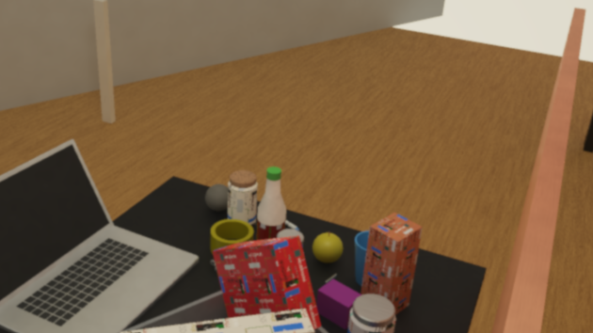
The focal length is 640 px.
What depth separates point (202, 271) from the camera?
137.5cm

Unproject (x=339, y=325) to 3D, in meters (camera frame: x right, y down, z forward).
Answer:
(0.083, 0.309, 1.252)

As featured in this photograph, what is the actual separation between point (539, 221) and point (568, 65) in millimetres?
436

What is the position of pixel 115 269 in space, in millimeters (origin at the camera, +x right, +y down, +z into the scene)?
(-379, 215, 1341)

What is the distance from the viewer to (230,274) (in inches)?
46.15

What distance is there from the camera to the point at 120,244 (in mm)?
1421

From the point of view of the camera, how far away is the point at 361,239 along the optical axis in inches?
53.91

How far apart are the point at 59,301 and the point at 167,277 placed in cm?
21.2

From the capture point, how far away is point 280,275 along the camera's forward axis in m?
1.056

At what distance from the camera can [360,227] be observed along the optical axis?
8.771 ft

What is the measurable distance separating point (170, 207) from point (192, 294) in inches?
13.41

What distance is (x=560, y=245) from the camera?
264.6cm

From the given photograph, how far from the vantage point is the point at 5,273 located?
1.240 metres

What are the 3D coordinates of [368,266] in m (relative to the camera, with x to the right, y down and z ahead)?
(0.141, 0.196, 1.258)

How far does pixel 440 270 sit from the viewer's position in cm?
143.2
